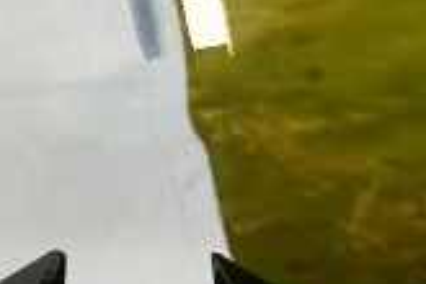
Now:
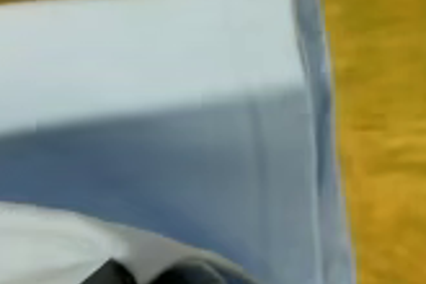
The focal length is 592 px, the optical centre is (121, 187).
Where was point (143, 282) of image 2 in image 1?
on the gripper
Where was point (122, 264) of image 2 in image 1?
on the gripper
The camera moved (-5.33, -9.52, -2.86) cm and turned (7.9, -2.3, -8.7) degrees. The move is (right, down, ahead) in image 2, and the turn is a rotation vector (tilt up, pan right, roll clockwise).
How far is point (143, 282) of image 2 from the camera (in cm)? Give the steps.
Match in image 1: it moves with the camera, so can't triangulate
Depth by eye ≈ 14.9 cm
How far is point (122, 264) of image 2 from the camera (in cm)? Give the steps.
Match in image 1: it moves with the camera, so can't triangulate
Depth by eye ≈ 15.3 cm
